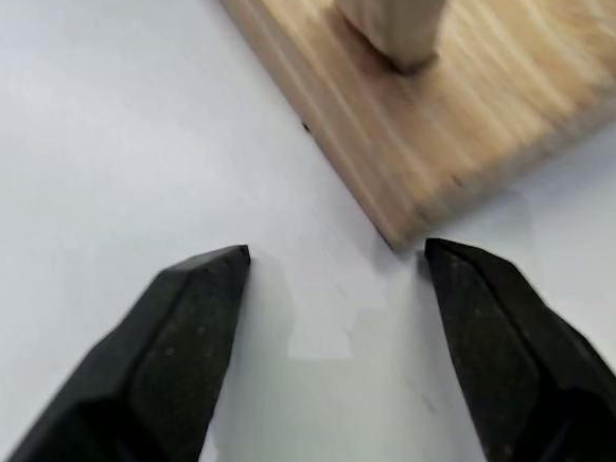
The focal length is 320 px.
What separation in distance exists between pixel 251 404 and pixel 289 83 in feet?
0.333

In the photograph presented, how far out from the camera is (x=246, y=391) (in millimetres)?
90

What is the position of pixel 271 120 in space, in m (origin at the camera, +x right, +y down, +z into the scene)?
(-0.013, -0.039, 0.115)

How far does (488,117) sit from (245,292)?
8.2cm

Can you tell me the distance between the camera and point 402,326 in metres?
0.093

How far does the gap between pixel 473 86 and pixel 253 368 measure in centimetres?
9.6

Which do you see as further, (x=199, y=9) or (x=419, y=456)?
(x=199, y=9)

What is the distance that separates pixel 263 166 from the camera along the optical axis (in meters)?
0.110

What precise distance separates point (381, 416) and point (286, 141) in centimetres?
9.0

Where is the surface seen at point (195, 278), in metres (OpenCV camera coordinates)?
(-0.024, 0.010, 0.070)

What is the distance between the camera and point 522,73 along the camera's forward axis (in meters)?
0.076

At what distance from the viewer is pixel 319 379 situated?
0.294 feet

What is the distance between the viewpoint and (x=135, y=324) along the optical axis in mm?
59

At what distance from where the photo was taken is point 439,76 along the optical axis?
0.085 metres

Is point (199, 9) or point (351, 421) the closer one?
point (351, 421)

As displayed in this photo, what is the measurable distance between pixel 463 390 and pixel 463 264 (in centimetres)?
2.9

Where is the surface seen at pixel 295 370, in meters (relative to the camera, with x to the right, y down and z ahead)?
(-0.004, 0.040, 0.091)

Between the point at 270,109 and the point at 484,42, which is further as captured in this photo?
the point at 270,109

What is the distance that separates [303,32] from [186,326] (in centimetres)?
8.6

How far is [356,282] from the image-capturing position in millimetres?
98

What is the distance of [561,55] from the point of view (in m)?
0.076
